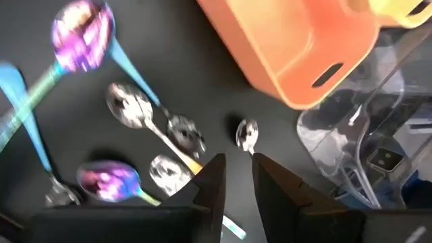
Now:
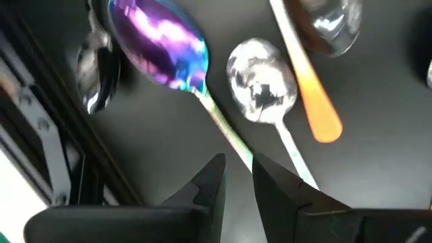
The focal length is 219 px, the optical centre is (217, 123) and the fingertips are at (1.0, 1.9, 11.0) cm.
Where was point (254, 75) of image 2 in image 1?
[163, 168]
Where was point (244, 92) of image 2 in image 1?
[160, 179]
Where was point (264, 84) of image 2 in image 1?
[168, 168]
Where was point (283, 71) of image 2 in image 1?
[177, 164]
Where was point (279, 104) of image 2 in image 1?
[181, 181]
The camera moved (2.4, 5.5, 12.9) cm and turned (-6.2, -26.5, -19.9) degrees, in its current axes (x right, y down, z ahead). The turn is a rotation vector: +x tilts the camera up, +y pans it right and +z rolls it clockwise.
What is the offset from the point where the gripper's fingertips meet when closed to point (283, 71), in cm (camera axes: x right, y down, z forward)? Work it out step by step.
Match in image 1: (177, 164)
Lens distortion: small
Without the rotation = (177, 164) rotated by (6.2, 26.5, 19.9) degrees = (271, 142)
Shift in y = 142 − 71 = 71 px
Pixels from centre = 142 − 123 = 19 px
Depth = (focal length × move down − pixels from centre × move ahead) / shift = (219 × 5.5 − 19 × 12.9) / 71 = (1204.5 − 245.1) / 71 = 959.4 / 71 = 13.5 cm
Right of the camera = (x − centre x) × depth / focal length = (283 − 217) × 13.5 / 219 = 4.1 cm
Down from the camera = (y − centre y) × depth / focal length = (71 − 123) × 13.5 / 219 = -3.2 cm
From the fingertips = (right, down, depth) − fingertips = (4.1, -3.2, 13.5) − (1.0, 1.9, 11.0) = (3.1, -5.1, 2.5) cm
Between the fingers? no
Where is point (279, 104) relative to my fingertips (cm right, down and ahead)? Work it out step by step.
Match in image 1: (181, 181)
Lens distortion: small
Without the rotation = (181, 181) rotated by (6.2, 26.5, 19.9) degrees = (268, 159)
Shift in y = 159 − 104 = 55 px
Pixels from centre = 159 − 123 = 36 px
Depth = (focal length × move down − pixels from centre × move ahead) / shift = (219 × 5.5 − 36 × 12.9) / 55 = (1204.5 − 464.4) / 55 = 740.1 / 55 = 13.5 cm
Right of the camera = (x − centre x) × depth / focal length = (279 − 217) × 13.5 / 219 = 3.8 cm
Down from the camera = (y − centre y) × depth / focal length = (104 − 123) × 13.5 / 219 = -1.2 cm
From the fingertips = (right, down, depth) − fingertips = (3.8, -1.2, 13.5) − (1.0, 1.9, 11.0) = (2.8, -3.1, 2.5) cm
Between the fingers? no
